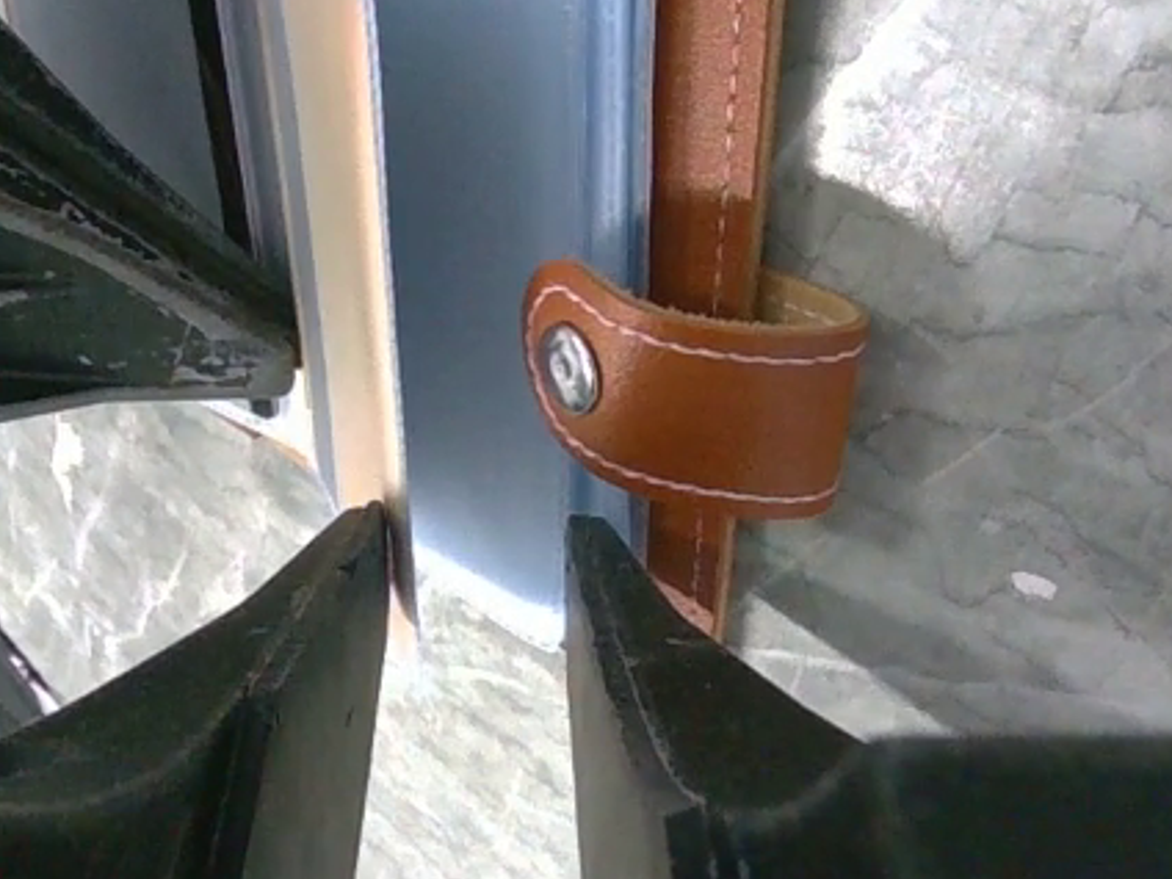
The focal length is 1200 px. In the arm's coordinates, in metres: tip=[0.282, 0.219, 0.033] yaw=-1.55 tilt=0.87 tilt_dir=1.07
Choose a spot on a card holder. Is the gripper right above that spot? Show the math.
Card holder: at (507, 145)
Going straight down, the gripper lands at: (520, 510)
Offset right in the picture ≈ -0.001 m
Offset up in the picture ≈ 0.048 m
Picture right, in the arm's axes = (cos(yaw), sin(yaw)) = (cos(-1.55), sin(-1.55)) = (0.021, -1.000)
Picture up, in the arm's axes = (-sin(yaw), cos(yaw)) = (1.000, 0.021)
Move = offset right · picture right + offset up · picture up = -0.001 · (0.021, -1.000) + 0.048 · (1.000, 0.021) = (0.048, 0.002) m
New position = tip + move = (0.282, 0.219) + (0.048, 0.002) = (0.330, 0.221) m
Length of the move = √(0.048² + 0.002²) = 0.048 m
Lined up (within 0.02 m)? 0.048 ≥ 0.02, so no
